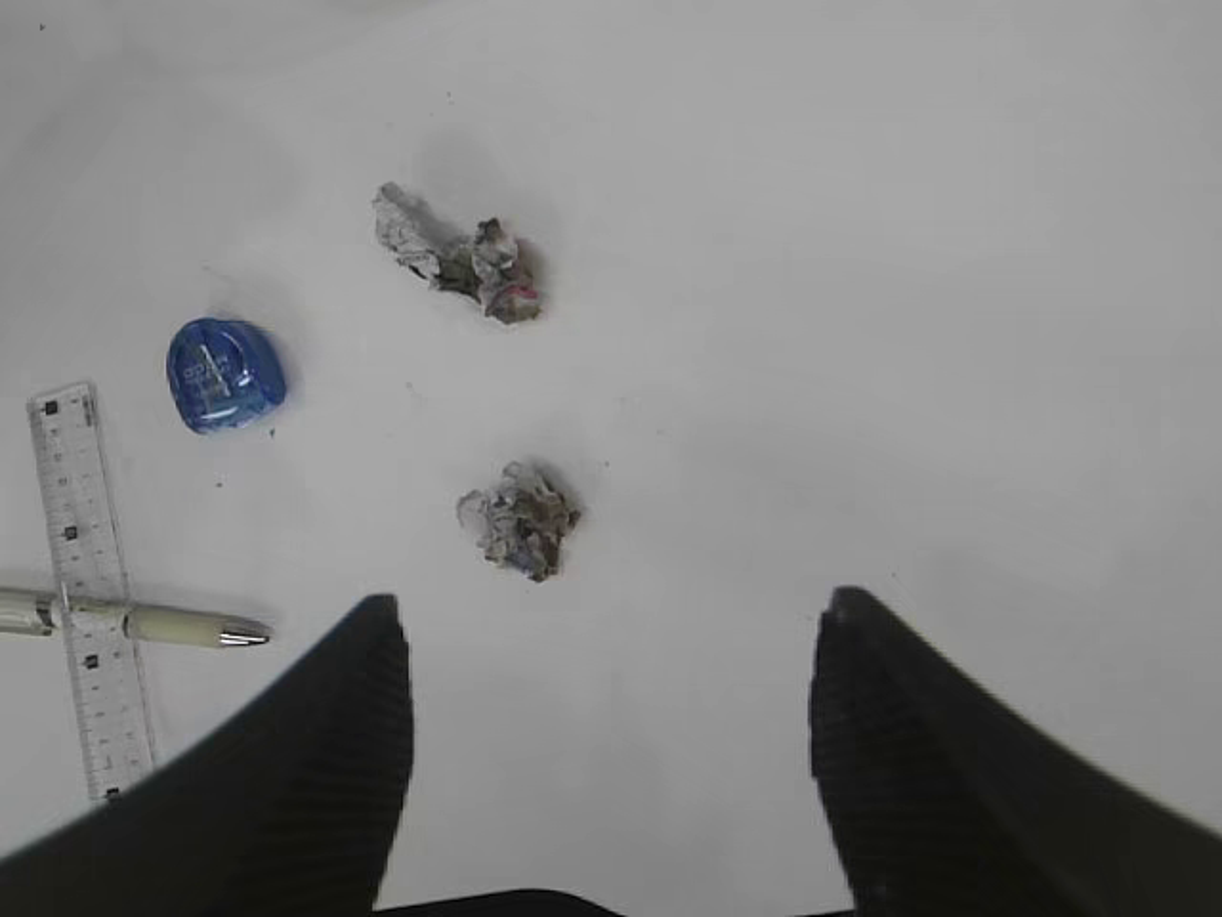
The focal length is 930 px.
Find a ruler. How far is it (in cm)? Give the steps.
Pixel: (83, 530)
Edges: (62, 596), (126, 586)
Apparent size = sqrt((126 - 62)^2 + (596 - 586)^2) = 65 px
Physical size: about 2.7 cm
Depth = focal length * physical size / apparent size = 930 * 2.7 / 65 = 38.6 cm
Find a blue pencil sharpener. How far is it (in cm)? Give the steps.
Pixel: (222, 367)
Edges: (208, 320), (240, 426)
Apparent size = sqrt((240 - 208)^2 + (426 - 320)^2) = 111 px
Physical size: about 4.0 cm
Depth = focal length * physical size / apparent size = 930 * 4.0 / 111 = 33.5 cm
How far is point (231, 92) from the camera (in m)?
0.355
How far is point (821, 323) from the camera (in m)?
0.326
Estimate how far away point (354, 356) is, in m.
0.353
